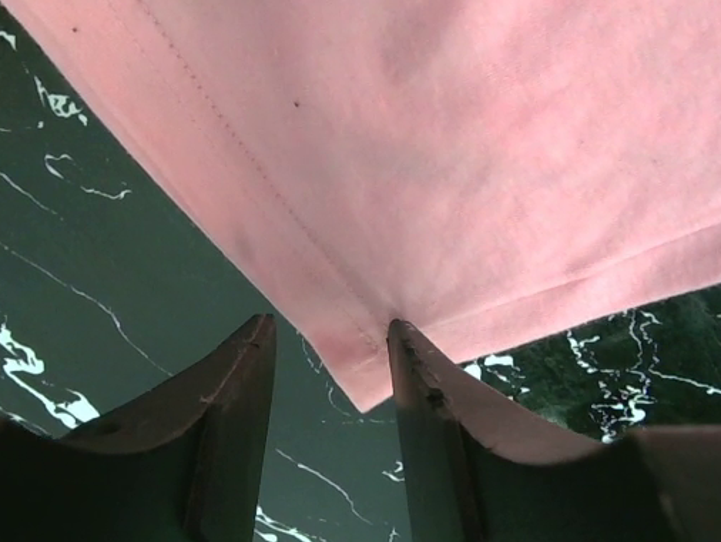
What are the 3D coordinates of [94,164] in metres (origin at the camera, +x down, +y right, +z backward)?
(-0.027, -0.067, -0.136)

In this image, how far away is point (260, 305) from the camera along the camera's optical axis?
158 mm

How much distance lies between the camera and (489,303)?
0.475ft

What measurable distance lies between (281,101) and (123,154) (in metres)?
0.044

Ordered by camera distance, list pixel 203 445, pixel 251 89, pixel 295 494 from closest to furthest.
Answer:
1. pixel 203 445
2. pixel 251 89
3. pixel 295 494

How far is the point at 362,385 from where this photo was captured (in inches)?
6.76

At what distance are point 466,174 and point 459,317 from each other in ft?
0.138

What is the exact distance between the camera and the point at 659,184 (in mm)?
119

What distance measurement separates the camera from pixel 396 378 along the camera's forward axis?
5.44 inches

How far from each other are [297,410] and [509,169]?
0.353 feet

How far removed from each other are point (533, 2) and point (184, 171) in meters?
0.085

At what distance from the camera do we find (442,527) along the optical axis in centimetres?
8.0

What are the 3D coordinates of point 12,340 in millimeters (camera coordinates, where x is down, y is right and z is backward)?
(24, -120, -185)

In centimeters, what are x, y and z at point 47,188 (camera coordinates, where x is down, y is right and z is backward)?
(-2.2, -8.3, -14.3)

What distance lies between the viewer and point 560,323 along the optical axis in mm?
145

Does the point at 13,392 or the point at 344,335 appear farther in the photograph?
the point at 13,392

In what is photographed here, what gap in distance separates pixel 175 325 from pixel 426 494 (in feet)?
0.337

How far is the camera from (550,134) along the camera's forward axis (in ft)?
0.379

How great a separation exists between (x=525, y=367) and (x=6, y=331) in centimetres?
16.8

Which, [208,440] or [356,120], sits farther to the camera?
[356,120]

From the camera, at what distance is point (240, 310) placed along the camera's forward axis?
16.1 centimetres

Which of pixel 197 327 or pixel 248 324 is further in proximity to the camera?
pixel 197 327

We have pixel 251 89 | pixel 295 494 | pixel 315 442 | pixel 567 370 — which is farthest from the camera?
pixel 295 494
